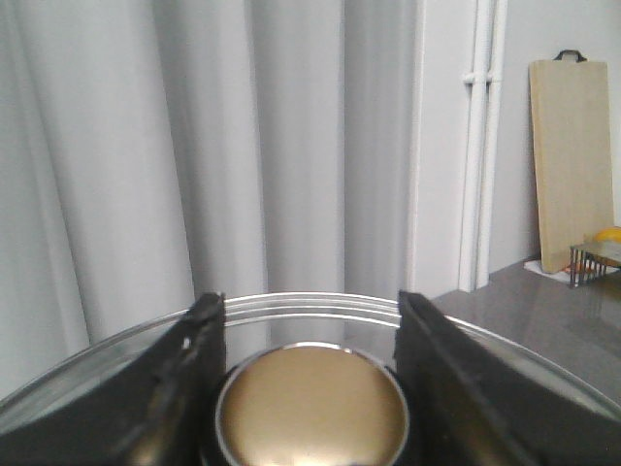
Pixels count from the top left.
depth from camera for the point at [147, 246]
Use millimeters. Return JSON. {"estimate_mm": 495}
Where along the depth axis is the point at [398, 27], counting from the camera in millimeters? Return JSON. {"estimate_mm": 674}
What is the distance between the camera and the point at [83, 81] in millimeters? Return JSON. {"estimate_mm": 443}
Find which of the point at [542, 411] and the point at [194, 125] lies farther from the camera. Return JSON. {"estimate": "point at [194, 125]"}
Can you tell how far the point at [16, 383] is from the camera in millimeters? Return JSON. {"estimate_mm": 449}
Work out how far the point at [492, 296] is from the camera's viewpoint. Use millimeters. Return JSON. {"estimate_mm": 815}
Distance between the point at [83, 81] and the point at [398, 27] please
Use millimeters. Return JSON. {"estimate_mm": 426}
